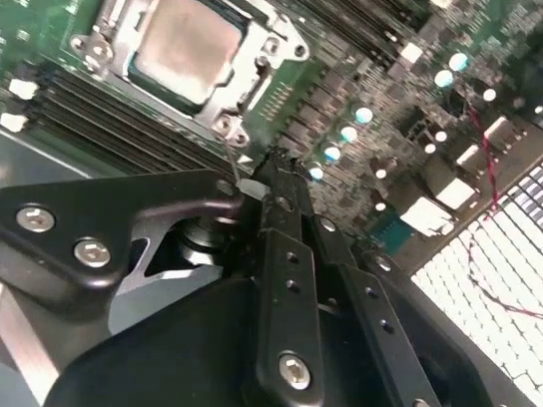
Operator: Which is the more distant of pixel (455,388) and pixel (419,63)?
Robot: pixel (419,63)
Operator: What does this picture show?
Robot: A black robotic gripper reaches over a green circuit board with a silver processor, black memory slots and many small components, with a wire mesh off to the right.
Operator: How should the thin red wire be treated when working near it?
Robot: Gently, without snagging or pulling it.
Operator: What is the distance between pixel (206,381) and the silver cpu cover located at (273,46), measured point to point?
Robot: around 16.3 cm
